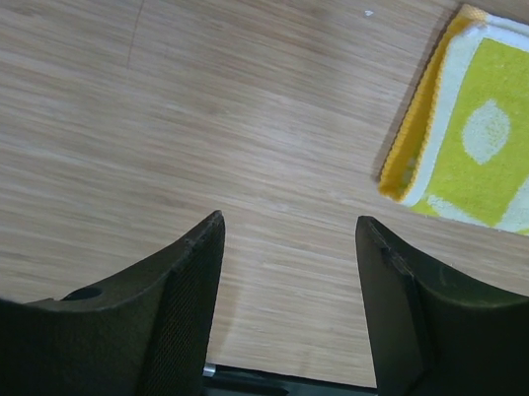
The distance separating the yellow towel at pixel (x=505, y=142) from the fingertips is 16.0 cm.
